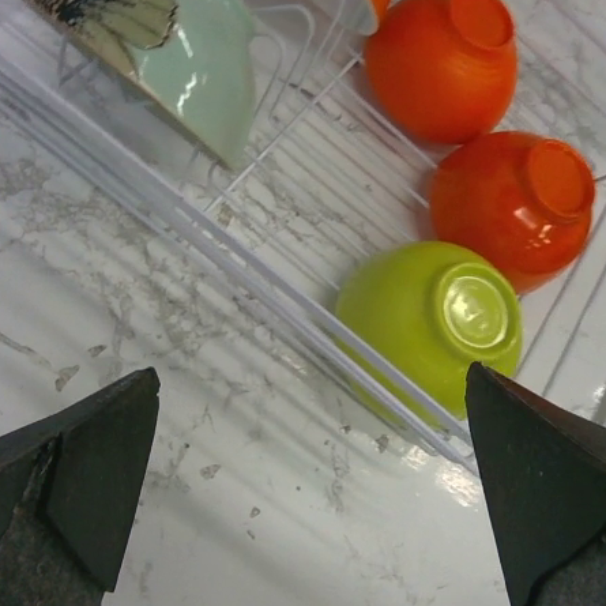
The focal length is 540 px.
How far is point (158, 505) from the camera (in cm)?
27.9
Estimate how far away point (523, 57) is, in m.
0.449
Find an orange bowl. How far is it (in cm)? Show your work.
Pixel: (440, 56)
Edge pixels: (367, 72), (516, 59)
Apparent size = √((516 − 367)² + (72 − 59)²) = 150 px
True size ≈ 9.7 cm
Distance = focal length × true size / apparent size = 540 × 9.7 / 150 = 34.9 cm
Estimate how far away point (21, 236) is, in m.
0.293
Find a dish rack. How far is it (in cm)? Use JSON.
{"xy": [326, 189], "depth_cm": 35.8}
